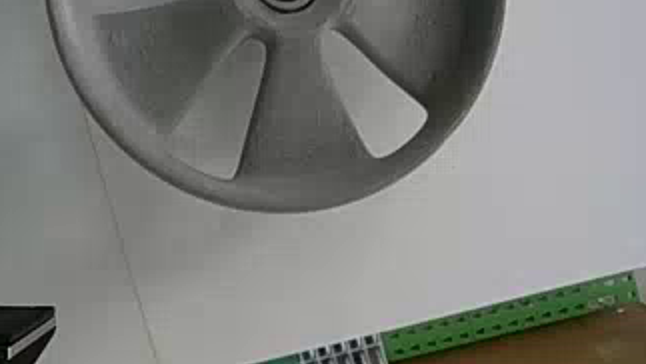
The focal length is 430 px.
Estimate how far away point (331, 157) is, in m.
0.283
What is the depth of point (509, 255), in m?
0.380
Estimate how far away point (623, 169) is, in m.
0.373
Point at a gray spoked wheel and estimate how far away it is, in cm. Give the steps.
Location: (143, 55)
Edges: (61, 49), (495, 49)
Apparent span = 495 - 61 = 434 px
True span ≈ 27.0 cm
Depth = focal length · true span / apparent span = 430 · 27.0 / 434 = 26.8 cm
